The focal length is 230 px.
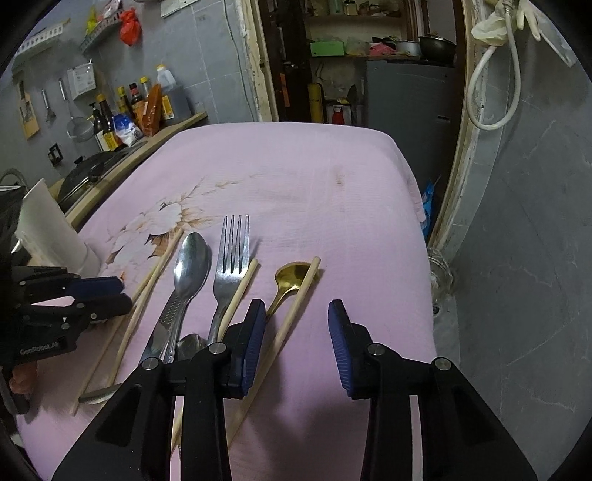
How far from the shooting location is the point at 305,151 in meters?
0.289

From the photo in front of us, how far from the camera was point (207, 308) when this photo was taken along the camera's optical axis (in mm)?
148

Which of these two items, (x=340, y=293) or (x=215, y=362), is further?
(x=340, y=293)

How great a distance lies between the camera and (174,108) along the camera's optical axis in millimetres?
612

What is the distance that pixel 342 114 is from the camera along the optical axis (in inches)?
56.18

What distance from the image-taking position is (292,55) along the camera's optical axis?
1046mm

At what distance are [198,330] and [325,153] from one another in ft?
0.824

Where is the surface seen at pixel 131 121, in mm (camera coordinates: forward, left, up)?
(630, 650, 504)

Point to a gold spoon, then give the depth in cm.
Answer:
[292, 274], 14.8 cm

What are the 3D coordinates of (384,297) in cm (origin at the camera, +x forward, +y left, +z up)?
(13.1, -5.6, -3.1)

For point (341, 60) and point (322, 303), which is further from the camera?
point (341, 60)

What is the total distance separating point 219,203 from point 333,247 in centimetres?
13.6

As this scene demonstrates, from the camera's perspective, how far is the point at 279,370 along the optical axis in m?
0.110

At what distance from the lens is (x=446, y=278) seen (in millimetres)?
796

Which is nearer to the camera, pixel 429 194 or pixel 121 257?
pixel 121 257

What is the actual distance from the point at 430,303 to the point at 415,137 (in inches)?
43.10

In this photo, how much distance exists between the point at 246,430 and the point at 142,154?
0.659 metres

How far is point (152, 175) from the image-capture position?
0.323 meters
